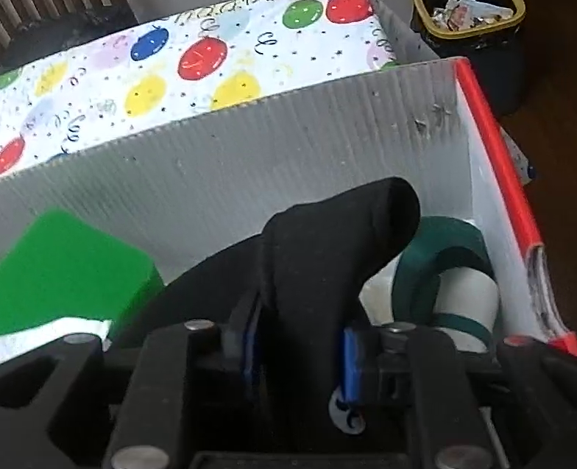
Of the two, point (282, 228) and point (434, 384), the farther is point (282, 228).
From where the picture was taken, point (309, 226) is about 0.13 meters away.
Measured from the camera, point (357, 232) is 0.13 meters away.
Along the camera's viewing axis, point (224, 365) is 0.09 meters out.
